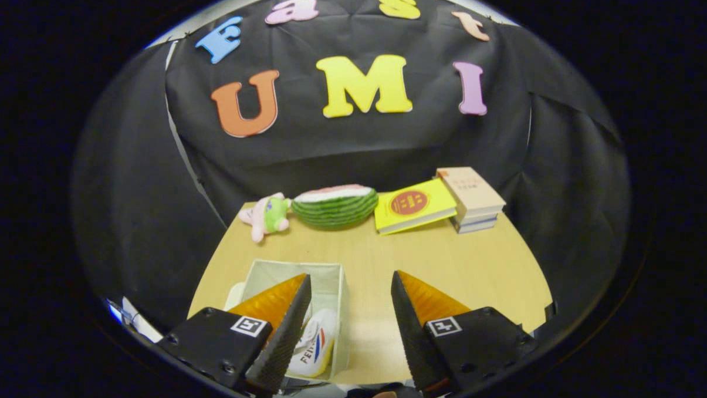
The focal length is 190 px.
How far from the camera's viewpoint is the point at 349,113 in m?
0.65

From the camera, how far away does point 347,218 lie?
22.88 inches

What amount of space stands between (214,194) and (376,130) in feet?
2.88

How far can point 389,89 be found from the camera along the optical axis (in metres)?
0.59

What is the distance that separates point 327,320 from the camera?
28.3cm

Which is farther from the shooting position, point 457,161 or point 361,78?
point 457,161

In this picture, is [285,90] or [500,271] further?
[285,90]

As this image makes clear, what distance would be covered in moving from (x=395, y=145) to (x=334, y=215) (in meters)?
0.41

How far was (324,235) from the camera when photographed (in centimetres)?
57.6

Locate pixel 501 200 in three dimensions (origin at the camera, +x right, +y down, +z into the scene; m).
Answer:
(0.482, 0.003, 0.472)

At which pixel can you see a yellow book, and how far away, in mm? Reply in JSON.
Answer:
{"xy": [414, 206], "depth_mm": 587}

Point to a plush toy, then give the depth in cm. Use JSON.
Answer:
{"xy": [267, 215], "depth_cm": 53.9}

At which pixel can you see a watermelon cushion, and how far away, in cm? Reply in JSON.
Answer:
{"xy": [335, 206], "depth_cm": 57.0}

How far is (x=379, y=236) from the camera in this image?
22.05 inches

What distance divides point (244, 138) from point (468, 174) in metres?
0.93

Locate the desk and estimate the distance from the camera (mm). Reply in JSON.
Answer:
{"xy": [470, 263], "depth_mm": 414}

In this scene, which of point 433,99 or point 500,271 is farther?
point 433,99

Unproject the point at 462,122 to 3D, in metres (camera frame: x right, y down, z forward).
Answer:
(0.472, -0.380, 0.657)

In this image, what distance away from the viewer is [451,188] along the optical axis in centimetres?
57.6

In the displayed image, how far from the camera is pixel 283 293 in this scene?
110 millimetres

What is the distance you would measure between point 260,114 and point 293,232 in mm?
544
